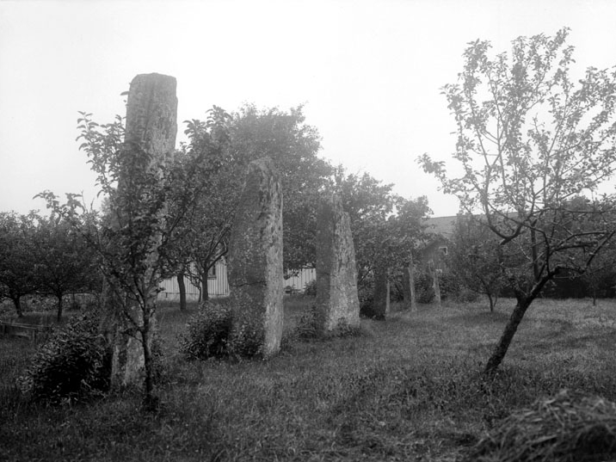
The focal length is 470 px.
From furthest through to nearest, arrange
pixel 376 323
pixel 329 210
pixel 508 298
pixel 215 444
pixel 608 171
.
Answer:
pixel 508 298 → pixel 376 323 → pixel 329 210 → pixel 608 171 → pixel 215 444

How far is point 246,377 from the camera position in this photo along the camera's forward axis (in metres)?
7.86

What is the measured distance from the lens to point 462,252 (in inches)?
807

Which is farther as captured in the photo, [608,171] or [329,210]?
[329,210]

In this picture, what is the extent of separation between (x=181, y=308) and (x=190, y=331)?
12.1m

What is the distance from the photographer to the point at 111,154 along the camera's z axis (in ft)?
20.6

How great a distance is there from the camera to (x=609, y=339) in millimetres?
11766

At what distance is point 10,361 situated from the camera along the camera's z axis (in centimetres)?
942

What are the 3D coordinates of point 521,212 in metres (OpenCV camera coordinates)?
(3.77, -0.32, 8.27)

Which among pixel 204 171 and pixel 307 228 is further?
pixel 307 228

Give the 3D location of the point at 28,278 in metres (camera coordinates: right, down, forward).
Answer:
(-9.81, 1.66, 16.25)

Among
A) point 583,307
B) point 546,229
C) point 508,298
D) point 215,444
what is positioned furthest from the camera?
point 508,298

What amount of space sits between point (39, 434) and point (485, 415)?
5.34 m

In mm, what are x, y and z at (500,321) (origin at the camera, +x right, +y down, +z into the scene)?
(6794, 3194, 16547)

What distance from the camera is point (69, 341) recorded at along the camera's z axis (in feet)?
23.5

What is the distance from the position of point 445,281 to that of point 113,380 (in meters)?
25.8

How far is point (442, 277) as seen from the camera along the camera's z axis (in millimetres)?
30382

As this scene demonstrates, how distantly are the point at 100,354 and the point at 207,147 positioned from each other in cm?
365

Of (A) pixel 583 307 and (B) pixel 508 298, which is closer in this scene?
(A) pixel 583 307

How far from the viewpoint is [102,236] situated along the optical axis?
593 centimetres

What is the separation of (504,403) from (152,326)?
5.16 meters

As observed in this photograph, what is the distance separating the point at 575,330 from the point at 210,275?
25.6 meters

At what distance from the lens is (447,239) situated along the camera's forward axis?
24585 millimetres
